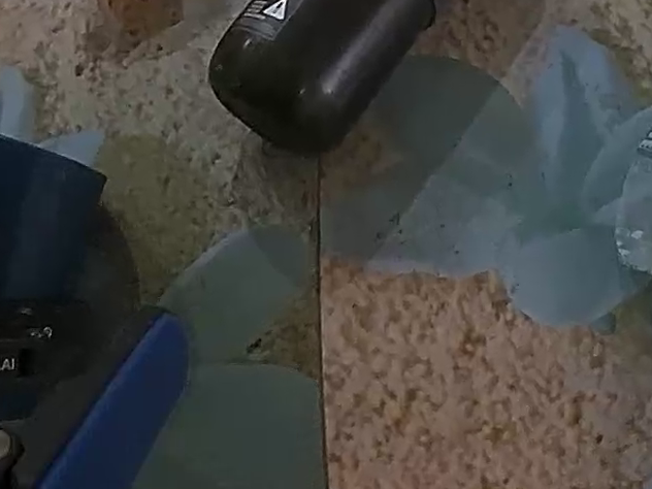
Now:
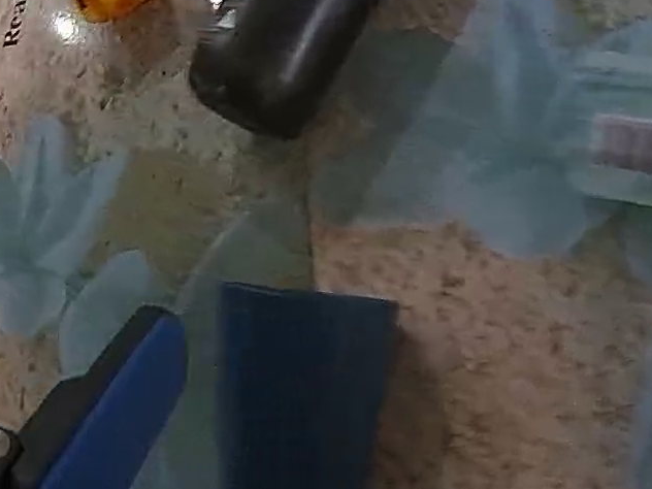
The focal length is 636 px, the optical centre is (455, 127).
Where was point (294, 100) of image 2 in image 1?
[338, 113]
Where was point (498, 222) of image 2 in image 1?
[531, 282]
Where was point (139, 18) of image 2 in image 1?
out of view
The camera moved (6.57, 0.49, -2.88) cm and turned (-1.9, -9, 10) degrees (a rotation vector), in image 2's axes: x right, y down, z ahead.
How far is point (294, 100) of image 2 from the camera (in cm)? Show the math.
Match in image 1: (338, 113)
Lens distortion: small
With the camera's turn undone = (338, 113) rotated by (1.9, 9, -10) degrees = (436, 104)
Parallax in x = 436 - 294 = 142 px
Pixels from centre = 436 - 455 = -19 px
Depth = (focal length * move right - pixels from centre * move ahead) / parallax = (636 * 6.57 - (-19) * (-2.88)) / 142 = (4178.52 - 54.72) / 142 = 4123.8 / 142 = 29.0 cm
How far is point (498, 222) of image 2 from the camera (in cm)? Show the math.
Match in image 1: (531, 282)
Lens distortion: small
With the camera's turn undone = (531, 282) rotated by (1.9, 9, -10) degrees = (659, 240)
Parallax in x = 659 - 498 = 161 px
Pixels from centre = 659 - 455 = 204 px
Depth = (focal length * move right - pixels from centre * move ahead) / parallax = (636 * 6.57 - 204 * (-2.88)) / 161 = (4178.52 - (-587.52)) / 161 = 4766.04 / 161 = 29.6 cm
